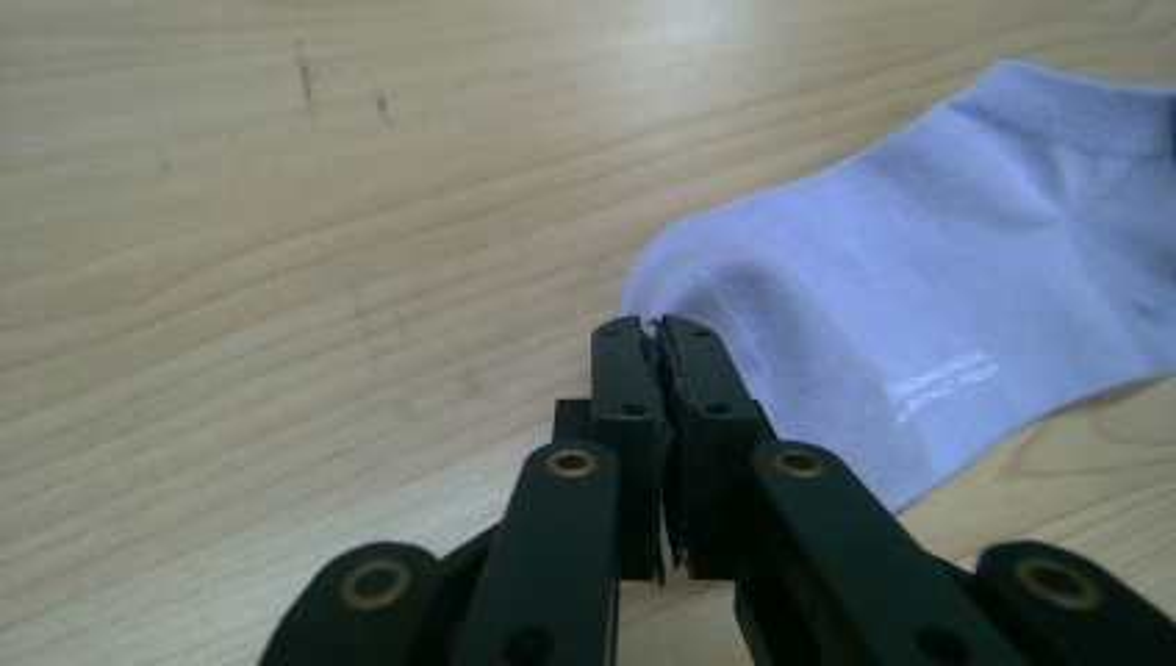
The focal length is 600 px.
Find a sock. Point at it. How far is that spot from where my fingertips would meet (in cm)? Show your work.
Where the fingertips would meet: at (639, 373), depth ≈ 11.4 cm
Sock: at (958, 262), depth ≈ 16.7 cm
Forward = object depth - fingertip depth = 16.7 - 11.4 = 5.3 cm
Right of the fingertips ≈ 9.4 cm
Down from the fingertips ≈ -2.7 cm
Distance = sqrt(forward^2 + right^2 + down^2) = sqrt(5.3^2 + 9.4^2 + (-2.7)^2) = 11.1 cm
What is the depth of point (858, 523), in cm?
6.1
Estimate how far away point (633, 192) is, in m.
0.18
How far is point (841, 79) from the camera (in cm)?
21.0
